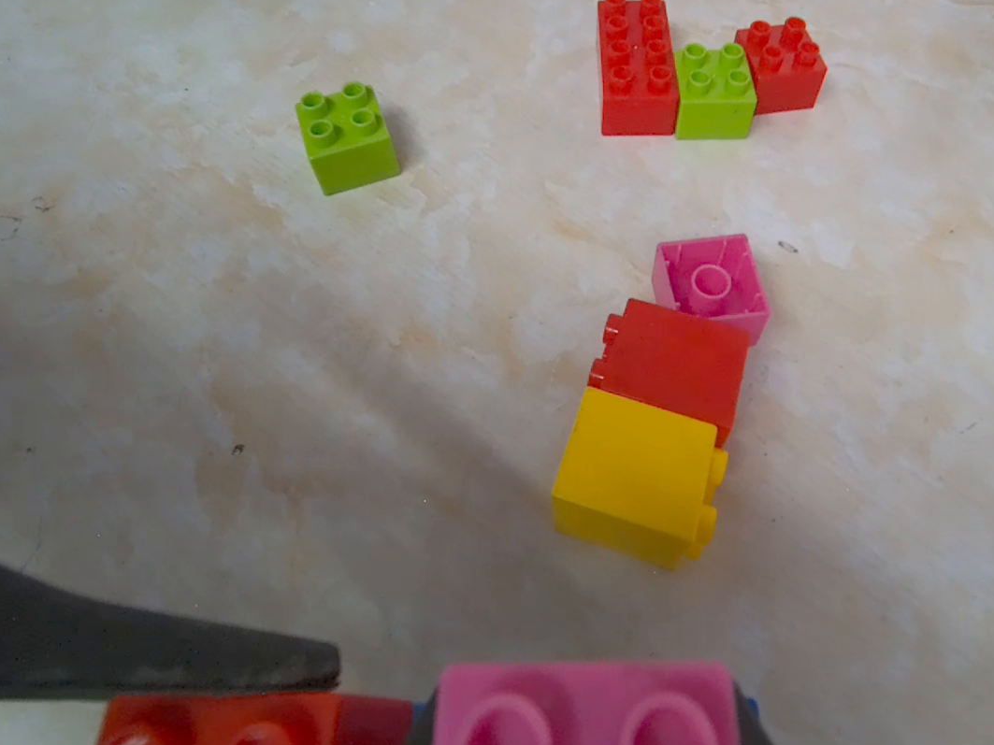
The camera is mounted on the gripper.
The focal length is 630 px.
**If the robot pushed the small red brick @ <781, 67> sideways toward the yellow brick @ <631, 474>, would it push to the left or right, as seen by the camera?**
Left.

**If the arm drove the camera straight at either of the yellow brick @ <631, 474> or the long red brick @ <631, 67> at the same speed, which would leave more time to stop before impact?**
The long red brick.

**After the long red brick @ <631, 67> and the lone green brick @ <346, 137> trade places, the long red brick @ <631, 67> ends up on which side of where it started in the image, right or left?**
Left.

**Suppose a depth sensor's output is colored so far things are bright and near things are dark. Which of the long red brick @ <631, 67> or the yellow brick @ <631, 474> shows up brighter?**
The long red brick.

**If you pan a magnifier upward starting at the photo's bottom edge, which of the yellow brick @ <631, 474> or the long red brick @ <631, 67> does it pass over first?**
The yellow brick.

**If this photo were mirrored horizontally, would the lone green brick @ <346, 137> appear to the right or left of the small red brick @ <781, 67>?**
Right.

